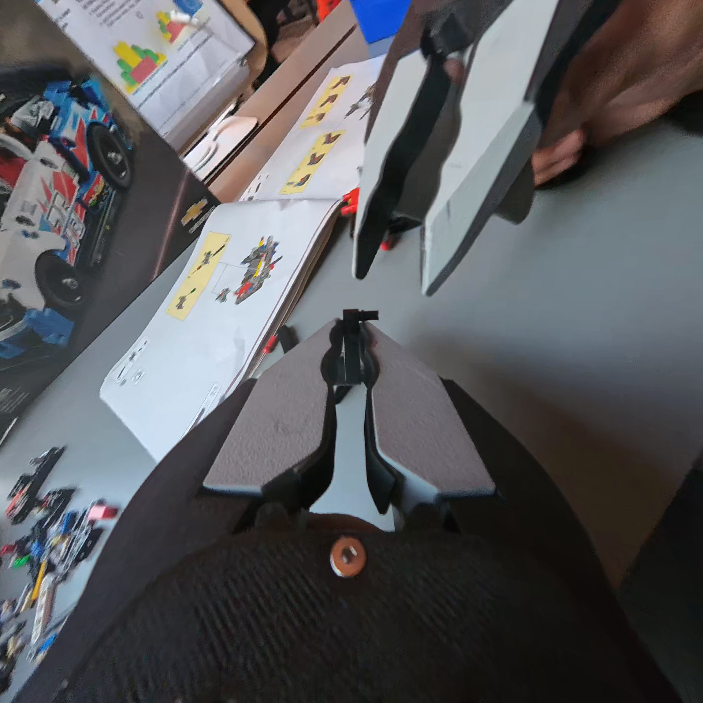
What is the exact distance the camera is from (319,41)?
0.556m

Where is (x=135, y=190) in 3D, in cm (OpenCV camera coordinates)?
(-24.4, -18.2, 33.3)

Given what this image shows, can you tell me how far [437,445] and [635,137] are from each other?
9.44 inches

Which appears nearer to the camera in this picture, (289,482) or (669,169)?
(289,482)

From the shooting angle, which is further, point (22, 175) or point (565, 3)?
point (22, 175)

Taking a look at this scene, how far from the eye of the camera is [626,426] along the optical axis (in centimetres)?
12.3

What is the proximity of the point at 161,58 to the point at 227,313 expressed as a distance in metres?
0.389

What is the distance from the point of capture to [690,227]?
0.145 meters

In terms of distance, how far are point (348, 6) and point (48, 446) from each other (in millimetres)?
875

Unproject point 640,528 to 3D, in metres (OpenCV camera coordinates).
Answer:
(0.106, 0.065, 0.108)

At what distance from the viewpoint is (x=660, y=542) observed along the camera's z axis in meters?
0.105

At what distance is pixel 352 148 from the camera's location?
1.019 feet

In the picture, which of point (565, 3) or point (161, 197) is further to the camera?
point (161, 197)

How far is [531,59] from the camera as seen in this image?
9.0 cm

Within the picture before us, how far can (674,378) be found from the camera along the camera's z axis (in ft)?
0.403

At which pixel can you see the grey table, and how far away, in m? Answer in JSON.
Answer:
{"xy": [570, 342], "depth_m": 0.146}

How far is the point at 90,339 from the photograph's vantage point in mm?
381
